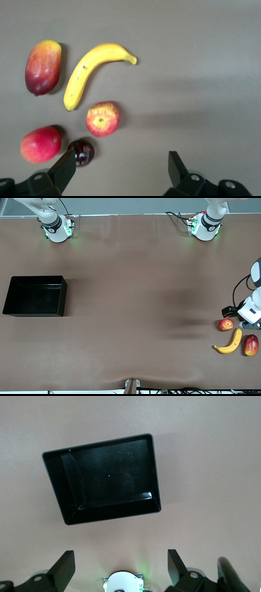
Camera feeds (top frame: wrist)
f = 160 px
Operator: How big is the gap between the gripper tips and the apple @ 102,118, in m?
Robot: ~0.156 metres
